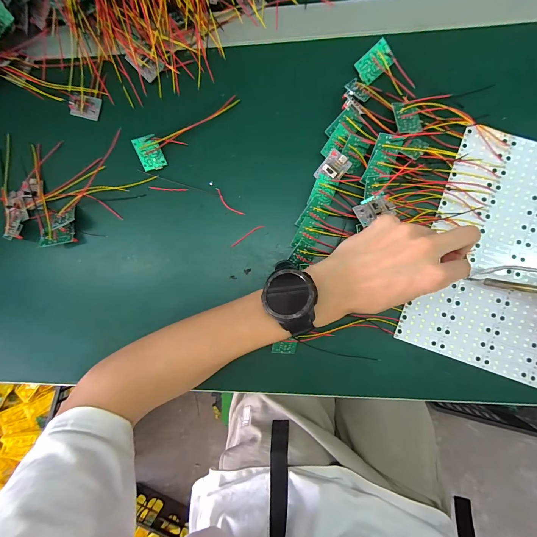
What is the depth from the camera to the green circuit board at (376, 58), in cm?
30.5
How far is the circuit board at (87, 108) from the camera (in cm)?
34.1
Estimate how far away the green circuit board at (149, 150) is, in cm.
32.8
